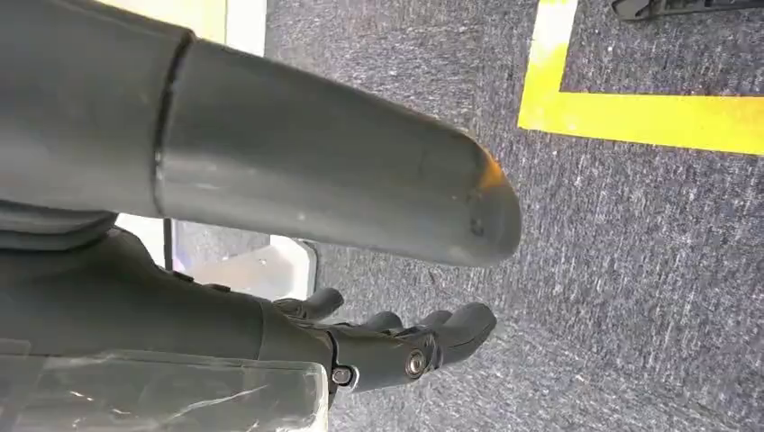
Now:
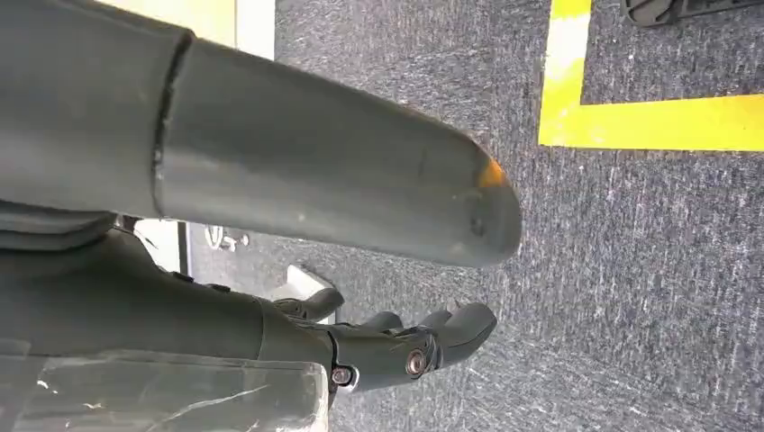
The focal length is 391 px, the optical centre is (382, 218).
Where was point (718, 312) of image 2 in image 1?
[659, 294]
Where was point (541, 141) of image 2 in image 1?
[520, 124]
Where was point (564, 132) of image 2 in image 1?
[542, 117]
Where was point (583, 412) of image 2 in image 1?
[535, 378]
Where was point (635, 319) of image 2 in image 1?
[588, 297]
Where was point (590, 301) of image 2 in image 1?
[551, 278]
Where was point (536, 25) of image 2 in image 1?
[525, 8]
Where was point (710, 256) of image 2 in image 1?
[659, 244]
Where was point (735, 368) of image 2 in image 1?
[668, 344]
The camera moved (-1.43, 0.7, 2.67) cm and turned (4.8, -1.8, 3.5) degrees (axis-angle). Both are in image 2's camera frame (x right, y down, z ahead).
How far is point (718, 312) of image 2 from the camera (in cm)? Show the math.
In image 1: (659, 294)
Lens distortion: small
Corrected for the turn = (659, 294) rotated by (-4.8, 1.8, -3.5) degrees = (689, 313)
Shift in x = 689 − 718 = -29 px
Pixels from centre = 689 − 382 = 307 px
Depth = (focal length × move right − pixels from centre × move ahead) ÷ shift = (391 × (-1.43) − 307 × 2.67) ÷ (-29) = (-559.13 − 819.69) ÷ (-29) = -1378.82 ÷ (-29) = 47.5 cm
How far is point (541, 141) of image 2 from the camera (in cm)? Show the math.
In image 1: (520, 124)
Lens distortion: small
Corrected for the turn = (520, 124) rotated by (-4.8, 1.8, -3.5) degrees = (526, 149)
Shift in x = 526 − 541 = -15 px
Pixels from centre = 526 − 382 = 144 px
Depth = (focal length × move right − pixels from centre × move ahead) ÷ shift = (391 × (-1.43) − 144 × 2.67) ÷ (-15) = (-559.13 − 384.48) ÷ (-15) = -943.61 ÷ (-15) = 62.9 cm
